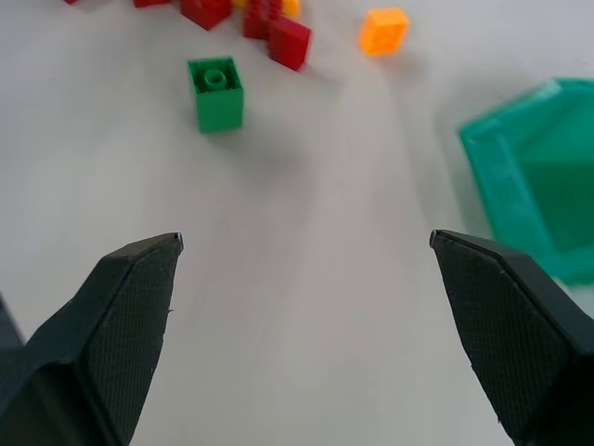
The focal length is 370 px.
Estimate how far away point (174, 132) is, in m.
0.260
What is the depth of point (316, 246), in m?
0.238
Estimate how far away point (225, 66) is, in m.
0.244
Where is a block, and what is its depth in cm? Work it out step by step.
Pixel: (214, 92)
Opposite edges: (212, 59), (224, 131)
Apparent span = √((224 - 212)² + (131 - 59)²) = 73 px
Actual span ≈ 4.8 cm
Depth = focal length × actual span / apparent span = 370 × 4.8 / 73 = 24.3 cm
